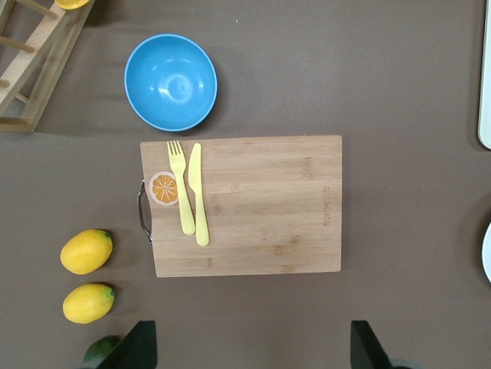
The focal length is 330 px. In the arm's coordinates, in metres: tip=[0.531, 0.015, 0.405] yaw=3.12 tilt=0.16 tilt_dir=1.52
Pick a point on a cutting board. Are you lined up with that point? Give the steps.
Cutting board: at (273, 188)
Where the gripper would land: (269, 181)
Error right in the image ≈ 0.006 m
Error up in the image ≈ -0.013 m
Image right, in the arm's axes = (cos(yaw), sin(yaw)) = (cos(3.12), sin(3.12)) = (-1.000, 0.022)
Image up, in the arm's axes = (-sin(yaw), cos(yaw)) = (-0.022, -1.000)
Move = error right * image right + error up * image up = 0.006 * (-1.000, 0.022) + (-0.013) * (-0.022, -1.000) = (-0.006, 0.013) m
New position = tip + move = (0.531, 0.015) + (-0.006, 0.013) = (0.525, 0.028) m
Distance to move = sqrt((-0.006)^2 + 0.013^2) = 0.014 m
Lined up (within 0.02 m)? 0.014 < 0.02, so yes
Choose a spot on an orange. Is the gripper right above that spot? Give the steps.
Orange: at (163, 188)
Where the gripper would land: (269, 181)
Error right in the image ≈ -0.175 m
Error up in the image ≈ -0.008 m
Image right, in the arm's axes = (cos(yaw), sin(yaw)) = (cos(3.12), sin(3.12)) = (-1.000, 0.022)
Image up, in the arm's axes = (-sin(yaw), cos(yaw)) = (-0.022, -1.000)
Move = error right * image right + error up * image up = -0.175 * (-1.000, 0.022) + (-0.008) * (-0.022, -1.000) = (0.175, 0.004) m
New position = tip + move = (0.531, 0.015) + (0.175, 0.004) = (0.706, 0.019) m
Distance to move = sqrt(0.175^2 + 0.004^2) = 0.175 m
Lined up (within 0.02 m)? 0.175 >= 0.02, so no
